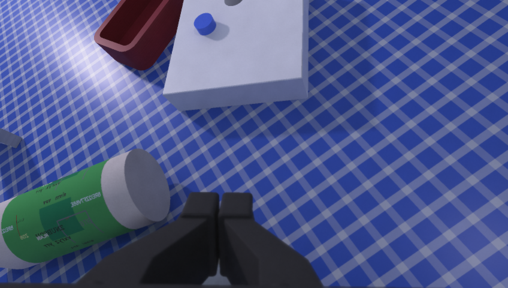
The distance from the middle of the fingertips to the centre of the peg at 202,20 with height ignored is 16 centimeters.
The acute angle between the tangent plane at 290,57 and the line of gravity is 90 deg.
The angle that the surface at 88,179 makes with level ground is 11 deg.
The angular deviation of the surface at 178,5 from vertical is 0 deg.
